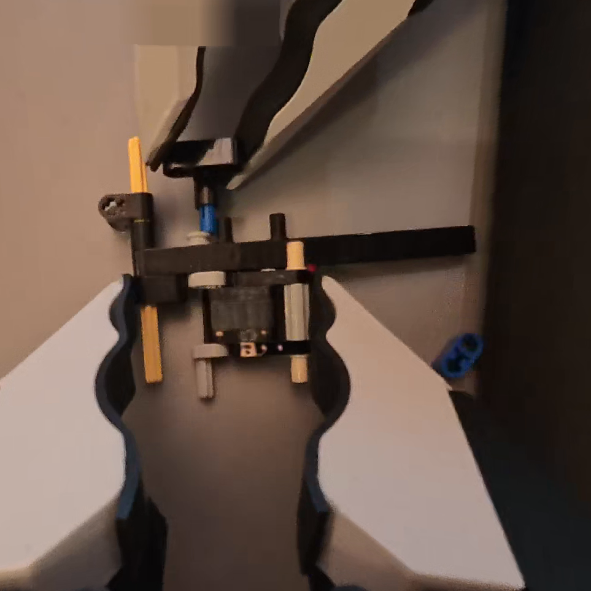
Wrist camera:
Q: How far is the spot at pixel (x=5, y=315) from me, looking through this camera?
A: 14.3 centimetres
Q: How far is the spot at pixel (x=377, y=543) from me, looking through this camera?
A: 6.5 centimetres
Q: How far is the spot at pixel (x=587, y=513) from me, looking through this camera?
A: 12.9 centimetres
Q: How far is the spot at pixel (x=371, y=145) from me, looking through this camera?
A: 17.3 centimetres
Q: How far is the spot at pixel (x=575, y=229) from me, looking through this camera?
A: 15.0 centimetres
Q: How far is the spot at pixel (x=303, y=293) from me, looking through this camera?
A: 14.3 centimetres
